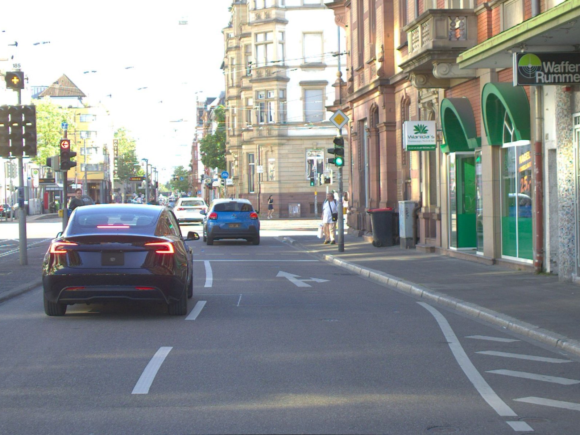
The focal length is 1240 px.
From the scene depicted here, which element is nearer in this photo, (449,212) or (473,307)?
(473,307)

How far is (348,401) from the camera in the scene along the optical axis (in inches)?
372

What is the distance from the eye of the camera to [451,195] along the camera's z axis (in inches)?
1194

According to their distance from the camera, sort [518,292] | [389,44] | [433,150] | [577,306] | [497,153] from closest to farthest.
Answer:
1. [577,306]
2. [518,292]
3. [497,153]
4. [433,150]
5. [389,44]

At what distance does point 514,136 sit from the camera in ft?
81.0

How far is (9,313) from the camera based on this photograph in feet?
53.8

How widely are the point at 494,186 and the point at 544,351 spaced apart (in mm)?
13321

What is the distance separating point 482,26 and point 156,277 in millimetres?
13331

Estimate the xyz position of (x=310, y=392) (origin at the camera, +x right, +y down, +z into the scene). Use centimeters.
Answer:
(16, 137, 978)

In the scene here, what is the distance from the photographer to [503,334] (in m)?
14.2

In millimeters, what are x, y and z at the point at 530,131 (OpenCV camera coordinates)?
(4386, -1555, 22664)

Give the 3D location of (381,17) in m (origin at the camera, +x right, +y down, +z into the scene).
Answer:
(2.86, -6.23, 39.02)

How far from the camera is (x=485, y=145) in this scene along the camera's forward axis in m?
26.2

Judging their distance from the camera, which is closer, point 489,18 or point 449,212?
point 489,18

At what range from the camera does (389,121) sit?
39.2 meters

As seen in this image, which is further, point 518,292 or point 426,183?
point 426,183

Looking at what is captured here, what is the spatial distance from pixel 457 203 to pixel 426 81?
2.97m

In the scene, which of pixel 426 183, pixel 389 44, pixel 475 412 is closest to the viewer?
pixel 475 412

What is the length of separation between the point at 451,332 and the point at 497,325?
117 cm

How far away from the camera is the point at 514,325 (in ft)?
48.5

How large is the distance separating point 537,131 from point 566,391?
13180 mm

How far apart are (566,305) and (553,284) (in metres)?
3.30

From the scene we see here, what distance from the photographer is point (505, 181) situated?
25.0 metres
